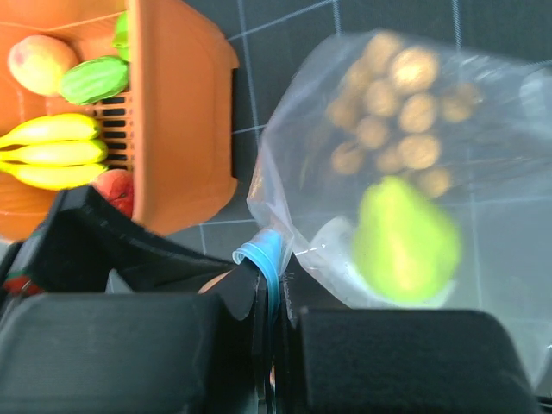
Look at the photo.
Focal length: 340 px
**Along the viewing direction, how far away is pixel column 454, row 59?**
0.292 meters.

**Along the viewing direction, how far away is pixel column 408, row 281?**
0.276 meters.

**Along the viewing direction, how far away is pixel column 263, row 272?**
0.101 meters.

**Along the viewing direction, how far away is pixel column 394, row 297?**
0.278 meters.

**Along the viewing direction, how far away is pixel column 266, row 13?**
0.369 meters.

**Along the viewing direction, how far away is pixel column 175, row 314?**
0.033 meters.

